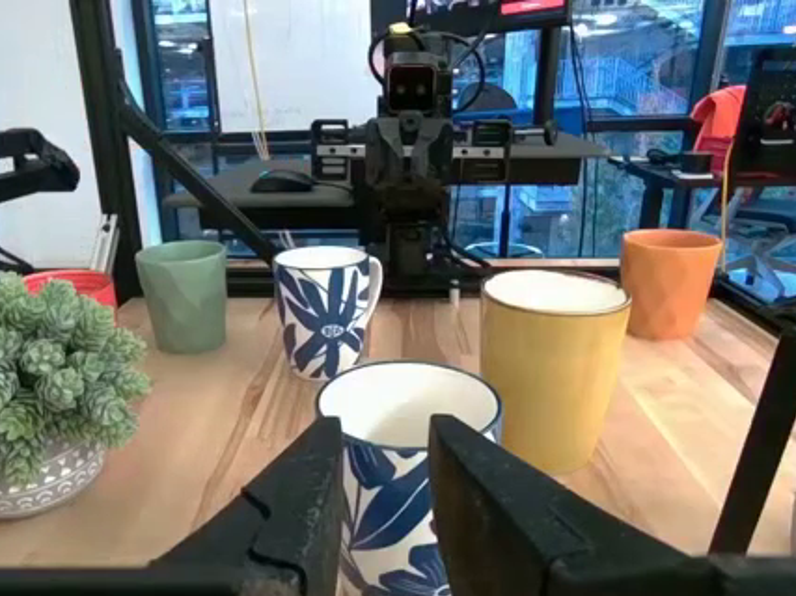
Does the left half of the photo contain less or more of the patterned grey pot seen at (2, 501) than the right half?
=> more
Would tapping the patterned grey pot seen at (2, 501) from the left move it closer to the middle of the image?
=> yes
